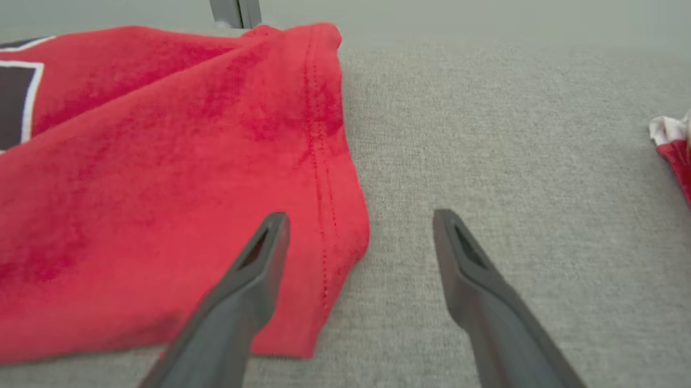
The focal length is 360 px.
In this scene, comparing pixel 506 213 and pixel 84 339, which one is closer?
pixel 84 339

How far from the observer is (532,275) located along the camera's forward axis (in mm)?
137

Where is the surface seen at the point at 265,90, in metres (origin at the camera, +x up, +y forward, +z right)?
(0.045, 0.157, -0.035)

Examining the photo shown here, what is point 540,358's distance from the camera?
0.062m

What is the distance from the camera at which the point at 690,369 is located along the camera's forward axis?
4.59 inches

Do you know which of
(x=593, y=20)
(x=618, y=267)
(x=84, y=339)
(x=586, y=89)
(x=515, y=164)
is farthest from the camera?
(x=593, y=20)

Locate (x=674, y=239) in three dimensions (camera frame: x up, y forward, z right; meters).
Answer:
(-0.020, 0.151, 0.143)

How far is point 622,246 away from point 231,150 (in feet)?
0.550

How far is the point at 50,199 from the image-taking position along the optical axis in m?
0.125

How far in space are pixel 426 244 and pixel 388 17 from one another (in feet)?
1.599

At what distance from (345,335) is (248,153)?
0.270 ft

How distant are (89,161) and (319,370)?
11.1 centimetres

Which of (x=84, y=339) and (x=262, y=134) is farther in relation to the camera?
(x=262, y=134)

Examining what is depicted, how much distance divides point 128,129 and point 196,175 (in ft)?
0.101

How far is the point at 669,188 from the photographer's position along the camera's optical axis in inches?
6.74

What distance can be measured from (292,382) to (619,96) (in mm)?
258

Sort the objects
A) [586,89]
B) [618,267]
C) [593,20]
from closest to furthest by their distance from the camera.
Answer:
[618,267] → [586,89] → [593,20]

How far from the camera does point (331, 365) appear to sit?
0.372 ft

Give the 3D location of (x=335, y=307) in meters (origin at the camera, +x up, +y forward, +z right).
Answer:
(-0.040, 0.125, -0.003)

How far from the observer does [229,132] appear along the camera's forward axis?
15.1cm

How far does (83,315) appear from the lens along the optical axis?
111mm

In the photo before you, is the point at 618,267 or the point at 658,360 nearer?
the point at 658,360

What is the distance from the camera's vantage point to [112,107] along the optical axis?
0.459ft
